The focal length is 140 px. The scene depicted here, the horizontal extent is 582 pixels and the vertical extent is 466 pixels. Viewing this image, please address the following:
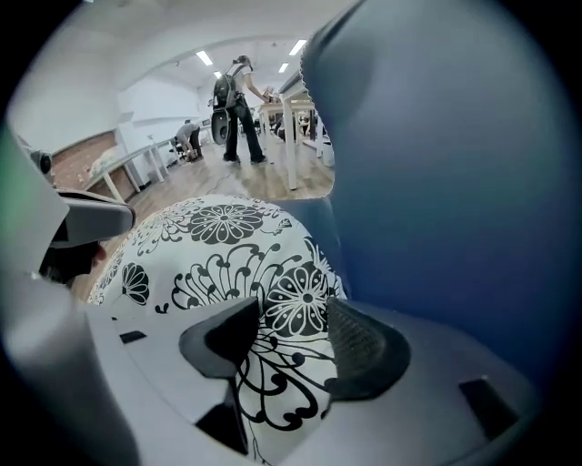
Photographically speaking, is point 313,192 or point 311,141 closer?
point 313,192

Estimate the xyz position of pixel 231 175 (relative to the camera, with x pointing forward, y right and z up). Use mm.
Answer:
(1599, -789, 713)

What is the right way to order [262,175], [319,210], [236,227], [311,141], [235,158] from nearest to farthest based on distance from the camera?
[236,227] → [319,210] → [262,175] → [235,158] → [311,141]

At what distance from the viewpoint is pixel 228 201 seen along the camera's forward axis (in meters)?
0.180

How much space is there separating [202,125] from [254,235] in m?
5.272

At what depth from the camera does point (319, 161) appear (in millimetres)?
1728

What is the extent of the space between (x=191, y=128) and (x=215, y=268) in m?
3.904

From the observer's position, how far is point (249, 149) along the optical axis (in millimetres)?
1707

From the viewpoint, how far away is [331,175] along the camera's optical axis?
1362mm

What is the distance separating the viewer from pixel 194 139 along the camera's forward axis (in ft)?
7.984

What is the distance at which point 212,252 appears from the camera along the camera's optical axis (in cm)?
12.7

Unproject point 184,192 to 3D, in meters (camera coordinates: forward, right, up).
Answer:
(1.412, -1.357, 0.478)

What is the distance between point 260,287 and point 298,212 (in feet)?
0.400

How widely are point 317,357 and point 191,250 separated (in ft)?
0.536

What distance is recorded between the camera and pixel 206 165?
7.305 feet

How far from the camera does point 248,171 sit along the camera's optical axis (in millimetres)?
1625

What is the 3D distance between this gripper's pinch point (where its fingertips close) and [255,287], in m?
0.031

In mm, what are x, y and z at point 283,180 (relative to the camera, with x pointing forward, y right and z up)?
(1325, -98, 504)

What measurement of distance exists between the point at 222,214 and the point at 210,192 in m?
1.440

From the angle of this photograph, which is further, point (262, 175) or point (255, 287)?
point (262, 175)

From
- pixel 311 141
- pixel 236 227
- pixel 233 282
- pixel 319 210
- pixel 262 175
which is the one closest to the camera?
pixel 233 282

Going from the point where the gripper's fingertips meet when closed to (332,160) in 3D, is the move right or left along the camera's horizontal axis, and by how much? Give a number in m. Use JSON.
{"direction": "right", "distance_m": 0.480}

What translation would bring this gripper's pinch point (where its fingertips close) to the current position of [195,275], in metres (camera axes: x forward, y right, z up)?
(0.008, -0.088, 0.009)

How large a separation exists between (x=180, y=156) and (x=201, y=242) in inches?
193.33

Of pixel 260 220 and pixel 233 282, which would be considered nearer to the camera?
pixel 233 282

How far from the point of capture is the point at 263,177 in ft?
4.660
